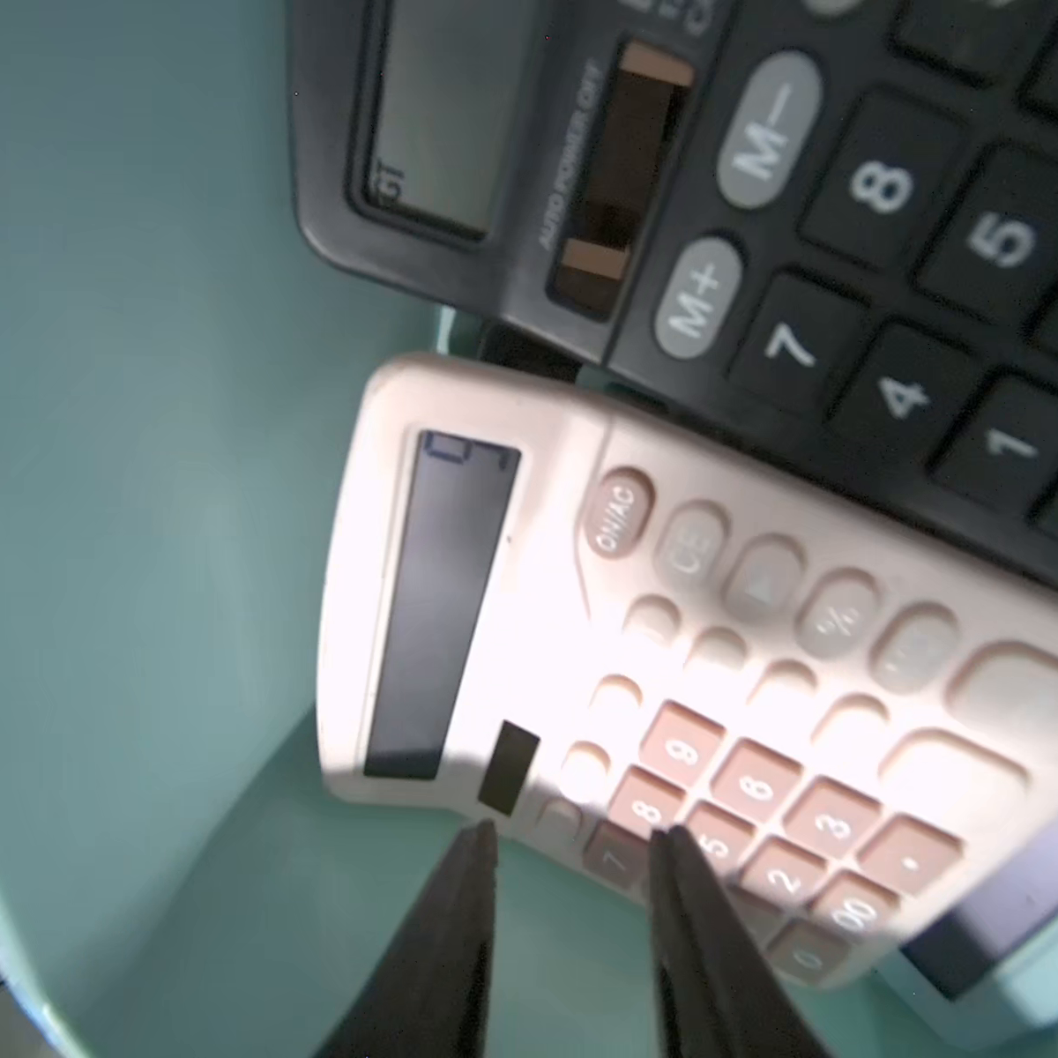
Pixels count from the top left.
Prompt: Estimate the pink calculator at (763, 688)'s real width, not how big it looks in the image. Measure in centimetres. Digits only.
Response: 14.2

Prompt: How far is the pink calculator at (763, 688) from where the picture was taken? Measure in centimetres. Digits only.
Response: 11.4

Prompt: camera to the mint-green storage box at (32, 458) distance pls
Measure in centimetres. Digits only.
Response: 7.7

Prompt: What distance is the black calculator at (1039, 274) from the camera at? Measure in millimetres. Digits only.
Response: 76

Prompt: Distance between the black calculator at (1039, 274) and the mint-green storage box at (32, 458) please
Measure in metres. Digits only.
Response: 0.133

